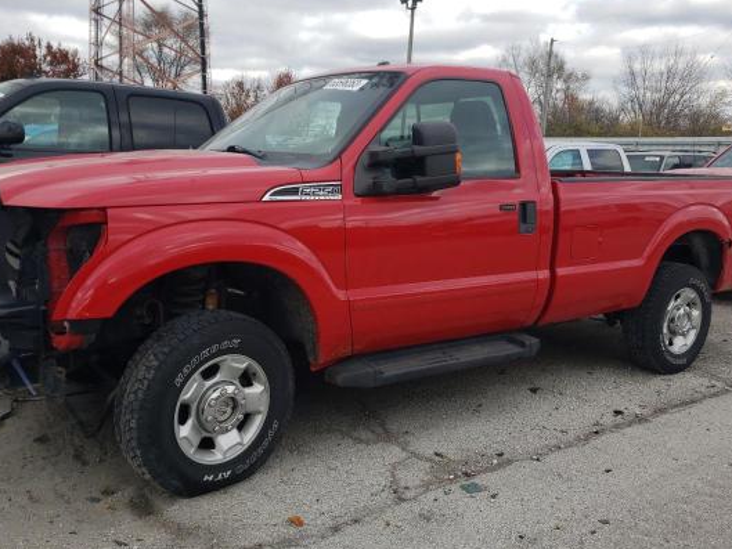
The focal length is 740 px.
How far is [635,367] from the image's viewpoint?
551cm

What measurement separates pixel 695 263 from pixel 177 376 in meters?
4.23

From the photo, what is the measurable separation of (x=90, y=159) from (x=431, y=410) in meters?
2.41

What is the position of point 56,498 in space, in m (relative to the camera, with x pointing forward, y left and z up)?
(3.24, 1.37, -0.99)

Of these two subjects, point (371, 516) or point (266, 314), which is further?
point (266, 314)

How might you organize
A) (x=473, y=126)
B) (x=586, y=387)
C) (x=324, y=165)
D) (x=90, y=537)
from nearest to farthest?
(x=90, y=537) → (x=324, y=165) → (x=473, y=126) → (x=586, y=387)

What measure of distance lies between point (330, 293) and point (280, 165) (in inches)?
26.9

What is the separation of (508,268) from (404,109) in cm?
109

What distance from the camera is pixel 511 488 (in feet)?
11.4

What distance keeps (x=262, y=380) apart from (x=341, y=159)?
1.13 meters

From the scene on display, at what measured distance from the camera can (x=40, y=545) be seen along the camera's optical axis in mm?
2868

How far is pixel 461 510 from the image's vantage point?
325cm

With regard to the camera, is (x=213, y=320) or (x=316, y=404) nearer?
(x=213, y=320)

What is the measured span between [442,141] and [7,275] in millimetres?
2101

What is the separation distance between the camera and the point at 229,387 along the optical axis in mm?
3291

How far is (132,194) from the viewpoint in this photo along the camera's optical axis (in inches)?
119

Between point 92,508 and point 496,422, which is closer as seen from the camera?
point 92,508

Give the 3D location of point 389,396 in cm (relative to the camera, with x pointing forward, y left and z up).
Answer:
(472, -15, -78)

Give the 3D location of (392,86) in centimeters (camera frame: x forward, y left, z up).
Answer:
(393, -14, 100)

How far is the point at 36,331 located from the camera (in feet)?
10.1

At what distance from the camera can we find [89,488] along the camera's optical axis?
3.34 metres

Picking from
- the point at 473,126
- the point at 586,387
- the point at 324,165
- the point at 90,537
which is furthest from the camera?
the point at 586,387

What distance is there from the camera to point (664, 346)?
17.2 feet
